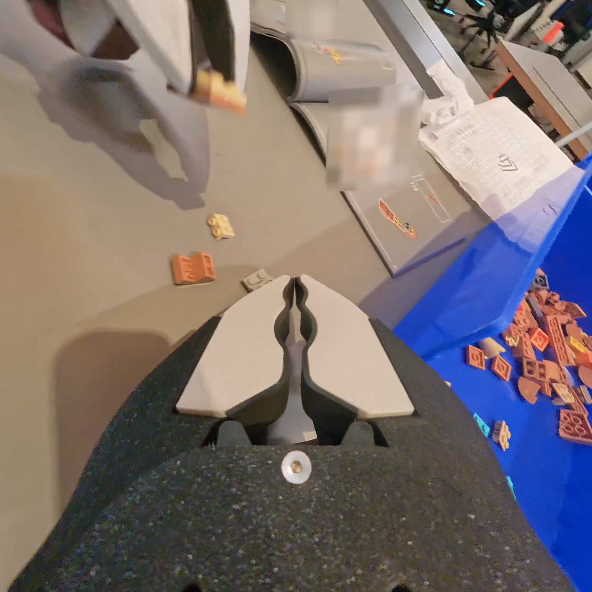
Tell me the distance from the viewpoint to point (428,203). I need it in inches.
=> About 10.3 in.
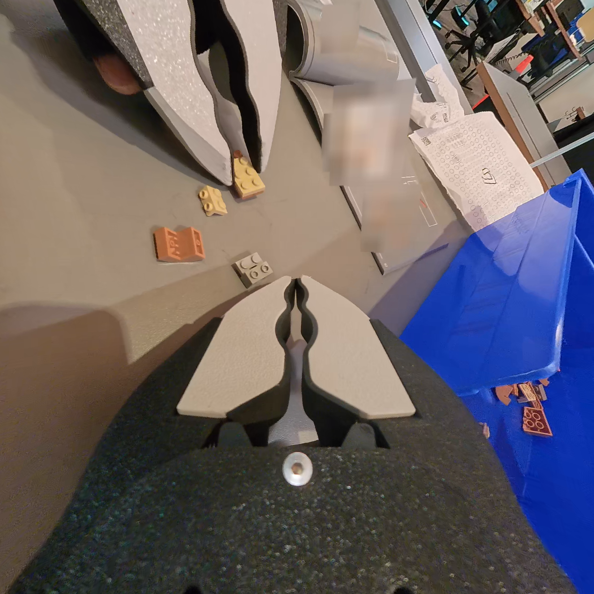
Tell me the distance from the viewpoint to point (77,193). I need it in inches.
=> About 4.7 in.
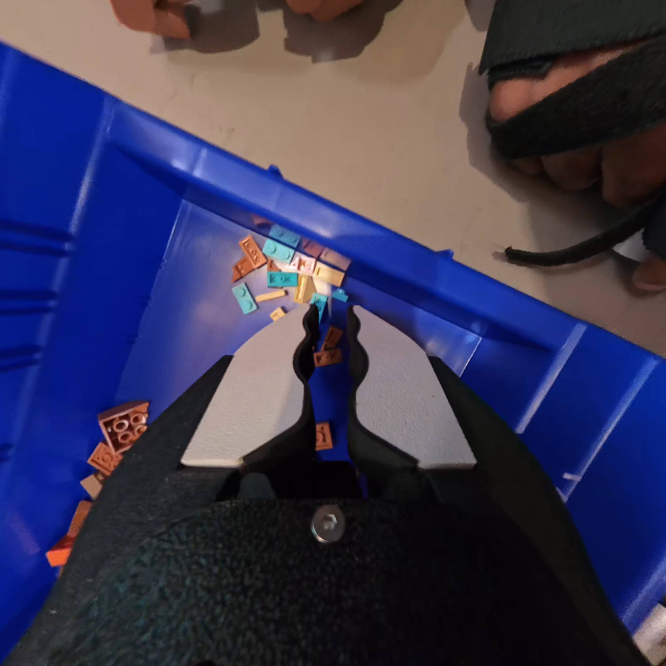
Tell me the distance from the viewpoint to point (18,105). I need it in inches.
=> About 3.1 in.
